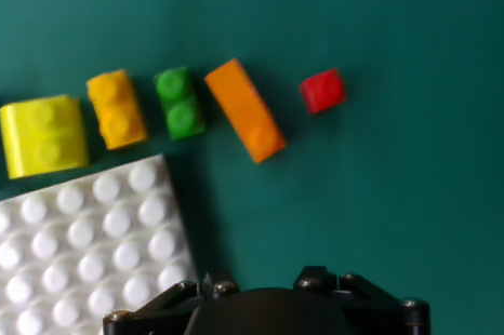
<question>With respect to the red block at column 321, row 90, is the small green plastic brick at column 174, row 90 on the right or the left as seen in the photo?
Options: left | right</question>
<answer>left</answer>
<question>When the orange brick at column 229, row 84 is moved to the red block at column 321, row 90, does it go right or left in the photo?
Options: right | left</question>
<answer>right</answer>
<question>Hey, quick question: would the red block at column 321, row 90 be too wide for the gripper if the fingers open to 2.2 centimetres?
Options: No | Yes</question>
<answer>Yes</answer>
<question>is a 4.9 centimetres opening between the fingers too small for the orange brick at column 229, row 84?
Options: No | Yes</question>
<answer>No</answer>
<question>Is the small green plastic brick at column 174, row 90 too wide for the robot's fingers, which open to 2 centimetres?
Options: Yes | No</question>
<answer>Yes</answer>
